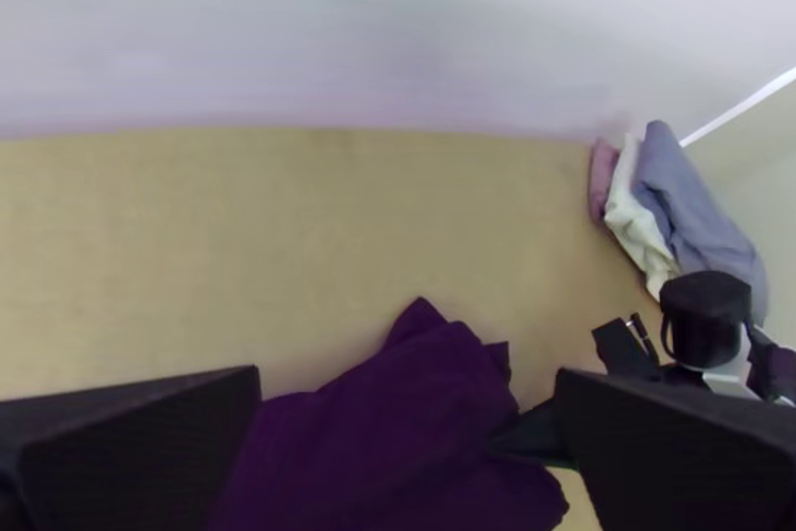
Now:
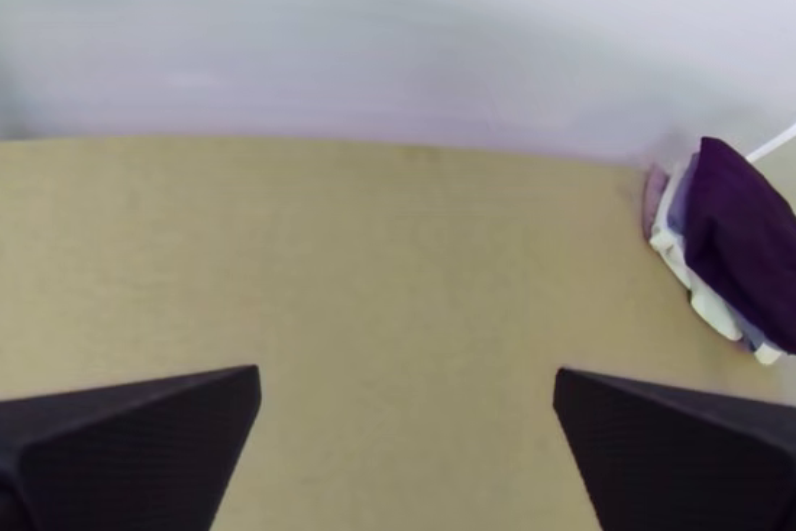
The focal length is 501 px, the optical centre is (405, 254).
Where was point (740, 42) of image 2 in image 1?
[695, 9]
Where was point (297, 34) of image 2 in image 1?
[198, 13]
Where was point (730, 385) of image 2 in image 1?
hidden
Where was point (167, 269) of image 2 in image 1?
[63, 282]
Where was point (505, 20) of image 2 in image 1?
out of view
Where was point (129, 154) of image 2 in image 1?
[24, 157]
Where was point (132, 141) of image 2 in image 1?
[27, 142]
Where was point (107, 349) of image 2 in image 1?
[7, 373]
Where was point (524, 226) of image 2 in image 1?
[457, 212]
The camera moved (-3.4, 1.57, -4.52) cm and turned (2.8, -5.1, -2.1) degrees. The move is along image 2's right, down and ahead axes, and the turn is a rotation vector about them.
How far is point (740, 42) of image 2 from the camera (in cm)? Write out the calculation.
Same point in image 1: (695, 9)
Lens distortion: too large to triangulate
Estimated depth ≈ 54.4 cm
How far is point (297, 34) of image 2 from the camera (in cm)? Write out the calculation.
Same point in image 1: (198, 13)
Lens distortion: too large to triangulate
Estimated depth ≈ 44.2 cm
